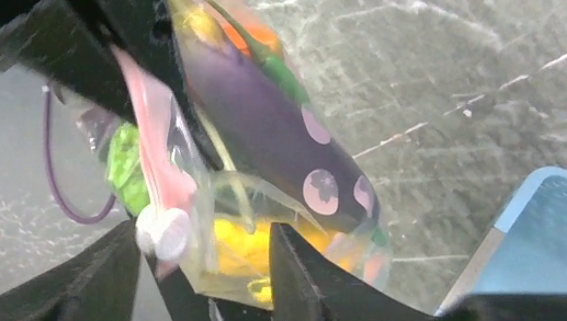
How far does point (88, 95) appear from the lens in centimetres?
15.0

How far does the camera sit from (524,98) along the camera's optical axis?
486 millimetres

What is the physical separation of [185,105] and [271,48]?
107 mm

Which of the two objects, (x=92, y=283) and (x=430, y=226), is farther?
(x=430, y=226)

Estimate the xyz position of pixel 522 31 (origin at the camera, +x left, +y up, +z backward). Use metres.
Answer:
(-0.228, 0.125, -0.491)

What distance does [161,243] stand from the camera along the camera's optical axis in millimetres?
139

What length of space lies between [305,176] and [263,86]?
5.3cm

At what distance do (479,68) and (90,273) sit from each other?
476 millimetres

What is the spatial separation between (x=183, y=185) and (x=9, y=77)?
21.69 inches

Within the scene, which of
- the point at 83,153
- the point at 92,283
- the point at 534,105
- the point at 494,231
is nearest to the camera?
the point at 92,283

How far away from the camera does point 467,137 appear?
491 mm

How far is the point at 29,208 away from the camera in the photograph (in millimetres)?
560

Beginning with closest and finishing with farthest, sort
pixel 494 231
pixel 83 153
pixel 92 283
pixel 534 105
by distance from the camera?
pixel 92 283 → pixel 494 231 → pixel 534 105 → pixel 83 153

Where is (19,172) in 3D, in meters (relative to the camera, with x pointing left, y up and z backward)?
(0.336, -0.015, -0.566)

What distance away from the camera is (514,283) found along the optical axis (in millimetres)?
471

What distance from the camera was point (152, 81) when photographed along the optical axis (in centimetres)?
15.4

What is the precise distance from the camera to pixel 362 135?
0.51 meters

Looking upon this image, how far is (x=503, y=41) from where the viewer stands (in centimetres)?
49.3

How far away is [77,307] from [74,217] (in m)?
0.52

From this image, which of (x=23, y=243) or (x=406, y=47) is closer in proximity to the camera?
(x=406, y=47)

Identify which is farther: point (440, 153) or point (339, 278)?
point (440, 153)

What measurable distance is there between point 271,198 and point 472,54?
34.3 centimetres

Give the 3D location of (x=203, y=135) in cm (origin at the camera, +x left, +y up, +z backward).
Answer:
(3.3, 1.0, -19.2)
